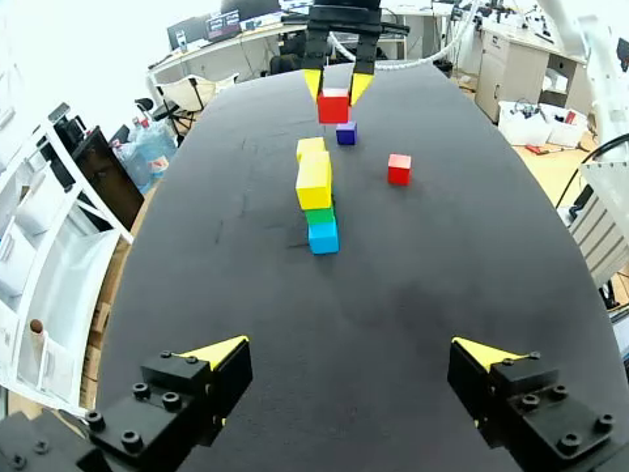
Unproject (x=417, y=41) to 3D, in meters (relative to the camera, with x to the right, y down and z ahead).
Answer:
(1.012, -2.080, 2.225)

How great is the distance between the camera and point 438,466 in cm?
16.3

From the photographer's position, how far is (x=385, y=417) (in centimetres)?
20.5

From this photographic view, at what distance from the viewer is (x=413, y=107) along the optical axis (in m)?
0.51

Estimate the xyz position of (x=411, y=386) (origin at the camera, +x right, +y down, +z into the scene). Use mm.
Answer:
(87, 141, 218)

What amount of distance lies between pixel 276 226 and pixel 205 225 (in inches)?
4.58

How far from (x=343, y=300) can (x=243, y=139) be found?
0.40 m

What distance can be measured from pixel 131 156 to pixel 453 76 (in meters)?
2.88

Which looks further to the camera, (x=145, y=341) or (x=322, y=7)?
(x=145, y=341)

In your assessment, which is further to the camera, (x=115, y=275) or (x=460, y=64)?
(x=460, y=64)

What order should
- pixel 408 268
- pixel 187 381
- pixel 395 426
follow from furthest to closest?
pixel 408 268
pixel 395 426
pixel 187 381

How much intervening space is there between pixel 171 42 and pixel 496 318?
359.2 centimetres

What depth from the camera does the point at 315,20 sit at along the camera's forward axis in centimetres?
22.4

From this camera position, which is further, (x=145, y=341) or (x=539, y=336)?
(x=145, y=341)

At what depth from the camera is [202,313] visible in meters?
0.30

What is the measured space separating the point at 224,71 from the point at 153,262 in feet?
10.74

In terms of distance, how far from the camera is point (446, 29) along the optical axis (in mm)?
1855

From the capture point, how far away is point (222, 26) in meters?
1.94

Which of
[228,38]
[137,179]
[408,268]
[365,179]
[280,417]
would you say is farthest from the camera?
[228,38]

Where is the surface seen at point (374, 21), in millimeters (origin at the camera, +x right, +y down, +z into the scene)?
(53, -222, 216)

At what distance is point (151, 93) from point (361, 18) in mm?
2959

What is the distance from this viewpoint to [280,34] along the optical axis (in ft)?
6.70

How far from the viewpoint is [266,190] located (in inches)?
16.21
